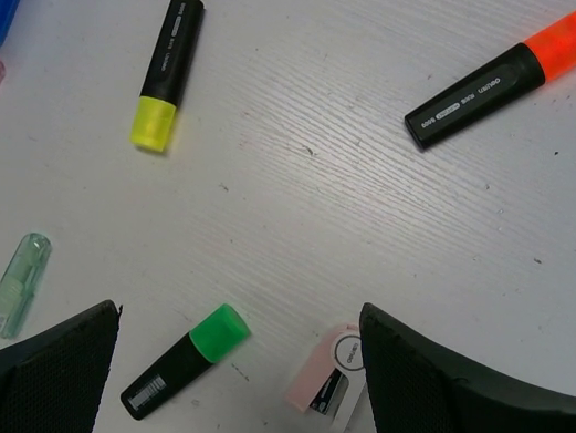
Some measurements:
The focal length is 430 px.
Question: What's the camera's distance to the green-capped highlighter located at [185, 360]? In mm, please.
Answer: 289 mm.

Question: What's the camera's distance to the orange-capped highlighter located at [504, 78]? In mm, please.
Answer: 242 mm.

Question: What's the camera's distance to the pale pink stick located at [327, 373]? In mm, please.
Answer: 258 mm.

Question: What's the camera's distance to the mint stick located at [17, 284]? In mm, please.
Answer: 325 mm.

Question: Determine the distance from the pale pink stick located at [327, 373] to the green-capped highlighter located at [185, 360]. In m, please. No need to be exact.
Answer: 0.10 m.

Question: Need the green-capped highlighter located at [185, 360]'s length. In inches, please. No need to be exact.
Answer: 4 in.

